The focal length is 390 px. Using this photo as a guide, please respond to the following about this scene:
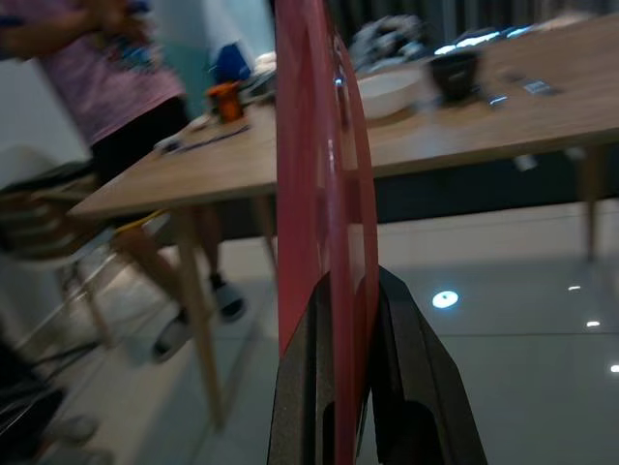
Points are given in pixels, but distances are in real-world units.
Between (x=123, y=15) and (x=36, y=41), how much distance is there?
22.4 centimetres

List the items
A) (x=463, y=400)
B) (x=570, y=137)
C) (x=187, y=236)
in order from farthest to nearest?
(x=187, y=236)
(x=570, y=137)
(x=463, y=400)

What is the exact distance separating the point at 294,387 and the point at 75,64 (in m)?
1.23

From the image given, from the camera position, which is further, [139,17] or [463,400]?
[139,17]

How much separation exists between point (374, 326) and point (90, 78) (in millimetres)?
1209

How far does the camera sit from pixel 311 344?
0.246 ft

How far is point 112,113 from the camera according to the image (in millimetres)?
1054

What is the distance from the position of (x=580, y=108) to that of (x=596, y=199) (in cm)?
64.5

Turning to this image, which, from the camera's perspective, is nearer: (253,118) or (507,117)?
(507,117)

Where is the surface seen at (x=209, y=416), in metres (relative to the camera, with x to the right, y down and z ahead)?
(-0.273, 0.515, 1.057)

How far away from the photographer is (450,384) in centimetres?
6.8

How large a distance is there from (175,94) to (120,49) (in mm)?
172

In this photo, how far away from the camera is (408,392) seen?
0.07 m

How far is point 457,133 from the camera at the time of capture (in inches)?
22.03

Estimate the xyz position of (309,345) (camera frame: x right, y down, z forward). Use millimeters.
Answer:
(0, 23, 75)

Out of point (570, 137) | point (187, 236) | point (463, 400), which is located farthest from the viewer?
point (187, 236)

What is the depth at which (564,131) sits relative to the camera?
1.597 ft

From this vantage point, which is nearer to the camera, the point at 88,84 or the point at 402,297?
the point at 402,297

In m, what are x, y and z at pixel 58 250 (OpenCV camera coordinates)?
(-0.759, 0.075, 1.177)

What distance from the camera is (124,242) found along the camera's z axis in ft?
3.57

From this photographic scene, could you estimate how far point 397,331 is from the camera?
0.08 m

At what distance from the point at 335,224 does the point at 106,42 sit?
1200 millimetres

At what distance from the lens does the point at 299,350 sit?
75mm
